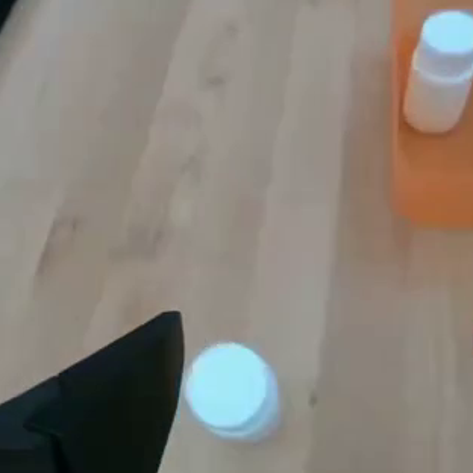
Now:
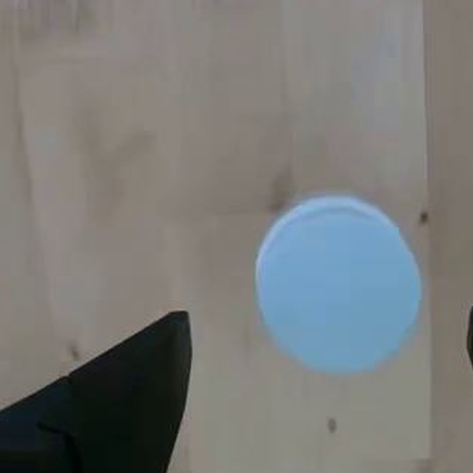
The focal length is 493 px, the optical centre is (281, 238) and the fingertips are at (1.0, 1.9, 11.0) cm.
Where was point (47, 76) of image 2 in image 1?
[124, 275]
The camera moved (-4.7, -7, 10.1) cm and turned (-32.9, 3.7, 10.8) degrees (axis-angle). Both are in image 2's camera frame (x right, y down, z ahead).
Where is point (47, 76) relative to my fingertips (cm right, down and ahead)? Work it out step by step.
In image 1: (124, 275)
Lens distortion: small
With the camera's turn undone = (124, 275) rotated by (32.9, -3.7, -10.8) degrees = (48, 8)
Shift in y = 8 - 76 = -68 px
Pixels from centre = 8 - 238 = -230 px
Depth = (focal length * move down - pixels from centre * move ahead) / shift = (493 * (-7) - (-230) * 10.1) / (-68) = (-3451 - (-2323)) / (-68) = -1128 / (-68) = 16.6 cm
Right of the camera = (x - centre x) * depth / focal length = (47 - 281) * 16.6 / 493 = -7.9 cm
Down from the camera = (y - centre y) * depth / focal length = (76 - 238) * 16.6 / 493 = -5.5 cm
From the fingertips = (right, down, depth) - fingertips = (-7.9, -5.5, 16.6) - (1.0, 1.9, 11.0) = (-8.9, -7.4, 5.6) cm
Would closing now pinch that exact spot? no
